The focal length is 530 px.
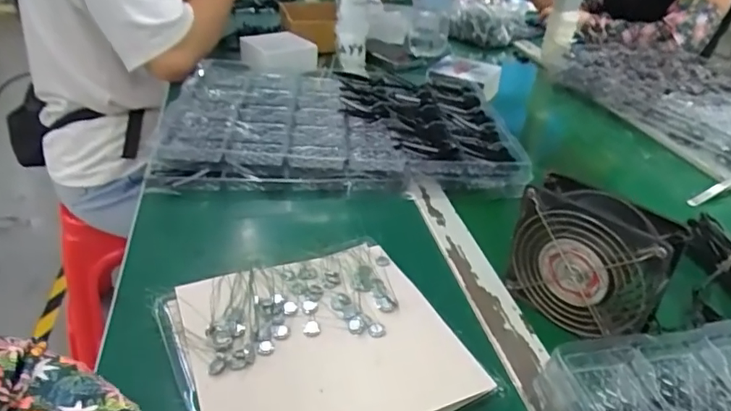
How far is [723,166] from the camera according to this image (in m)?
0.783

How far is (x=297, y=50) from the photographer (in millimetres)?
976

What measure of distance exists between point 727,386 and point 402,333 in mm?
229

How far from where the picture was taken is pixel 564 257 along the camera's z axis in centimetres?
44.0

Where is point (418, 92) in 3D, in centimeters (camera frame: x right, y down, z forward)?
(8.4, -17.8, 83.6)

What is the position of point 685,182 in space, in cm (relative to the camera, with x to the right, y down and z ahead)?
(50.5, -3.6, 83.5)

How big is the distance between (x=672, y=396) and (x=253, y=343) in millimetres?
290

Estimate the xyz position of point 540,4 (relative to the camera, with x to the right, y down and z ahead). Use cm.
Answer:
(54.9, -63.1, 166.0)

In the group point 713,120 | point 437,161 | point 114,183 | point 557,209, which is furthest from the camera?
point 114,183

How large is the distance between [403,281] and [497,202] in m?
0.224

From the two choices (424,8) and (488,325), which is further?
(424,8)

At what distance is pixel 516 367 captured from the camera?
0.410 metres

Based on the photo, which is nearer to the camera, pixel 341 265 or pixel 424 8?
pixel 341 265

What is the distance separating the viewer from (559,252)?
44.1cm

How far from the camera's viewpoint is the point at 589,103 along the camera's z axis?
1029mm

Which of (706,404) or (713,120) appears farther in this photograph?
(713,120)

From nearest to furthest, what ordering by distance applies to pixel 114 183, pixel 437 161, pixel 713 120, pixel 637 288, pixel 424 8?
pixel 637 288, pixel 437 161, pixel 713 120, pixel 114 183, pixel 424 8

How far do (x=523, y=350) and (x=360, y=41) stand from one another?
2.589ft

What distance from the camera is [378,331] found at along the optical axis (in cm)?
40.7

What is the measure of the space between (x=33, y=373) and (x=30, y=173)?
2.165m

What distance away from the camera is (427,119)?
75.6 cm

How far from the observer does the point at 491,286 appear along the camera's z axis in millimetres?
487

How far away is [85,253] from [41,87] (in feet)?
1.160
